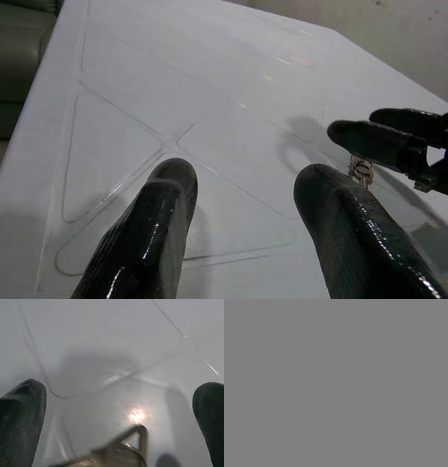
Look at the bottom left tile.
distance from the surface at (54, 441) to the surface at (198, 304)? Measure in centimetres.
17.8 centimetres
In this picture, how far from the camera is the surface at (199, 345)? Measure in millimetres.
182 millimetres
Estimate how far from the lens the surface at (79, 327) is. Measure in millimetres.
178 millimetres
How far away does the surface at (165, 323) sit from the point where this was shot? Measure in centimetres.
19.4 centimetres
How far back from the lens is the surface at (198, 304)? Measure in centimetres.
21.9 centimetres
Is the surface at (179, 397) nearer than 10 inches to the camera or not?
yes
